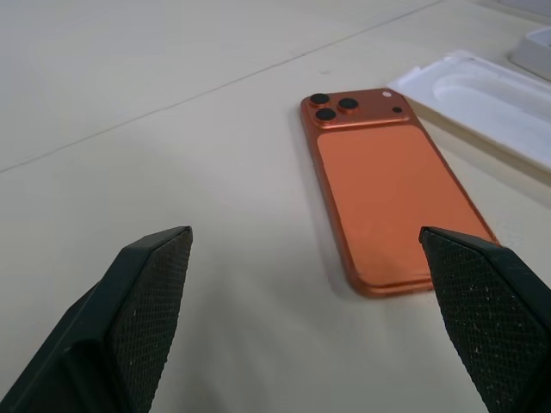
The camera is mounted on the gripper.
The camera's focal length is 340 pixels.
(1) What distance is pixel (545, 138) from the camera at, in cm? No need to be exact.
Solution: 21 cm
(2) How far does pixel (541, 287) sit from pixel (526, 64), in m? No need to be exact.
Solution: 0.29 m
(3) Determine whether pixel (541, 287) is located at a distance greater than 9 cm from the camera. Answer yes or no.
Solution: No
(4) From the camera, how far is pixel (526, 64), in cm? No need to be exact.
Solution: 27 cm
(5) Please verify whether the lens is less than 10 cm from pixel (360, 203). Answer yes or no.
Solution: No
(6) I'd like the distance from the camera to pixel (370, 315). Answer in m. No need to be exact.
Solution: 0.14 m
